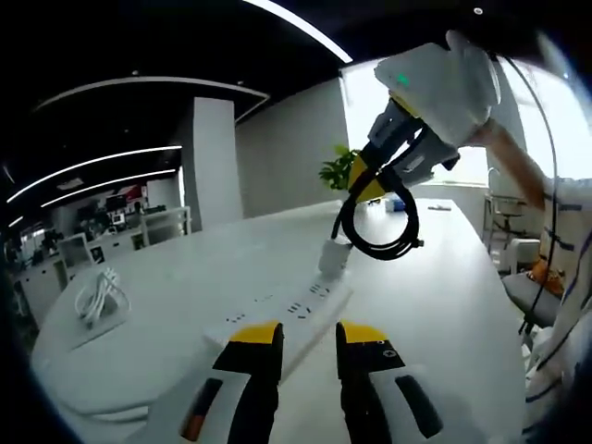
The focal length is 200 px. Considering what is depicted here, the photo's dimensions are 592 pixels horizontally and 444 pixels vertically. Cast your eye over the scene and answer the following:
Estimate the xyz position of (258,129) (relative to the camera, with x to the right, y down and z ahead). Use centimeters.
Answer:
(-81.2, -180.7, 310.3)

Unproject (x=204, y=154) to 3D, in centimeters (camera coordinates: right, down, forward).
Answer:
(-139.4, -107.0, 235.2)

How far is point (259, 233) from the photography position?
71.2 cm

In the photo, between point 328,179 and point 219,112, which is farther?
point 219,112

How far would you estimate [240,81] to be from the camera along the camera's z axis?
7.055 feet

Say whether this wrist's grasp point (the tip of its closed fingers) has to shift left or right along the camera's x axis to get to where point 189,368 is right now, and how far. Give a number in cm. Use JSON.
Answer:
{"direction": "left", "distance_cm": 10.9}

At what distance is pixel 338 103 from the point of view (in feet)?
7.23

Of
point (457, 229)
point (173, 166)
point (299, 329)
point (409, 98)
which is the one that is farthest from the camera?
point (173, 166)

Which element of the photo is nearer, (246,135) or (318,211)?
(318,211)

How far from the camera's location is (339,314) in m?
0.22

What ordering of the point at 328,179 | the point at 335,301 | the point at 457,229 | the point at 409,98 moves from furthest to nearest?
1. the point at 328,179
2. the point at 457,229
3. the point at 335,301
4. the point at 409,98

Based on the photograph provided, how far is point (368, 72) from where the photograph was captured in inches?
71.48

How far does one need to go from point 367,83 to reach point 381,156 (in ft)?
8.43

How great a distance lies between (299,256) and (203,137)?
8.871ft

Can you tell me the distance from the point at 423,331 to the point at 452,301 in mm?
80

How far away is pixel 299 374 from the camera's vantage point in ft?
0.45

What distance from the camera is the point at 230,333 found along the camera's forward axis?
16.0 cm

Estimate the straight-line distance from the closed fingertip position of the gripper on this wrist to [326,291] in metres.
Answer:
0.12

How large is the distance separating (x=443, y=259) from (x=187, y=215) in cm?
164.1

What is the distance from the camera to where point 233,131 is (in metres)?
2.67

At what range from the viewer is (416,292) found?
233 millimetres

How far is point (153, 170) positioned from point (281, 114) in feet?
11.89

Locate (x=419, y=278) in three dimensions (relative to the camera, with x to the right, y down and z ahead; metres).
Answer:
(0.186, 0.078, 0.269)

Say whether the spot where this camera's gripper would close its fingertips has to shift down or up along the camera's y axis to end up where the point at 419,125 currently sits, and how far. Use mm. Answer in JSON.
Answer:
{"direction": "up", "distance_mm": 153}

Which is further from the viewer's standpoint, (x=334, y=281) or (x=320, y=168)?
(x=320, y=168)

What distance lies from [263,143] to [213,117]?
1.03 metres

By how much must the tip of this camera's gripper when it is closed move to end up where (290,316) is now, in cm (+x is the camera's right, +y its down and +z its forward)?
(-1.1, 4.0, 6.6)
